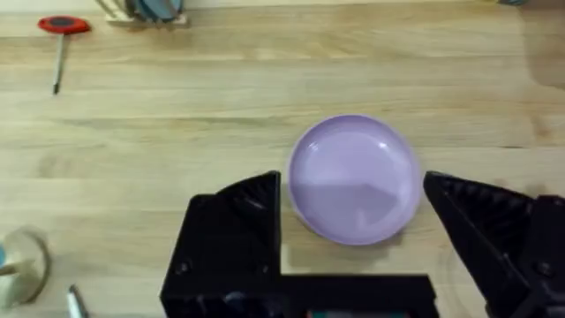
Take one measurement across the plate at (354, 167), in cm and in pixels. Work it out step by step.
Actual size: about 17.4 cm
Edge pixels: (354, 115), (354, 244)
Size in pixels = 244 - 115 = 129 px
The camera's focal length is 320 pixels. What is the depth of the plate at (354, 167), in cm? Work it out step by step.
Depth = focal length * actual size / size in pixels = 320 * 17.4 / 129 = 43.2 cm
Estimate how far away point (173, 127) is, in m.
0.479
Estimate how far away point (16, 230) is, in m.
0.462
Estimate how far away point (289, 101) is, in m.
0.478
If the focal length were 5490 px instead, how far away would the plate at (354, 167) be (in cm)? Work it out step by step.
Depth = focal length * actual size / size in pixels = 5490 * 17.4 / 129 = 740.5 cm
